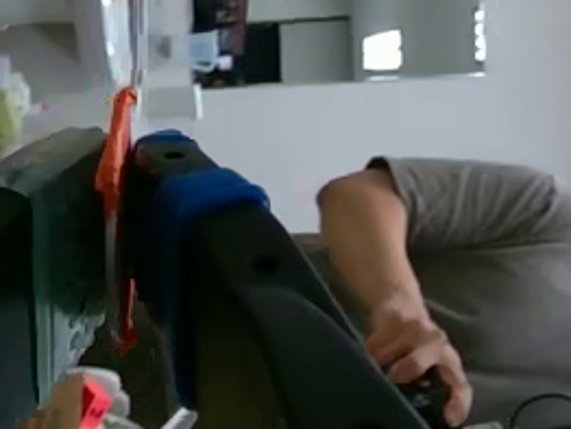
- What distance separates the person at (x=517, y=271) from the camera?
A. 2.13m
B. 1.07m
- B
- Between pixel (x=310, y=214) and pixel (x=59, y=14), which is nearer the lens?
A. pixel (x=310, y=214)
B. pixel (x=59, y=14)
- B
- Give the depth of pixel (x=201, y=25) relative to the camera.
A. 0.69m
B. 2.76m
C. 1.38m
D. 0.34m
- B
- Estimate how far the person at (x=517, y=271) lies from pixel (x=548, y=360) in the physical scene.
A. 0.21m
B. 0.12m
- B
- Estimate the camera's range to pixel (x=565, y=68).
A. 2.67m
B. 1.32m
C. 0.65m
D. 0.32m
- A
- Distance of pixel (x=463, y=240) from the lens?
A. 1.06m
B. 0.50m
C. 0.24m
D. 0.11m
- A
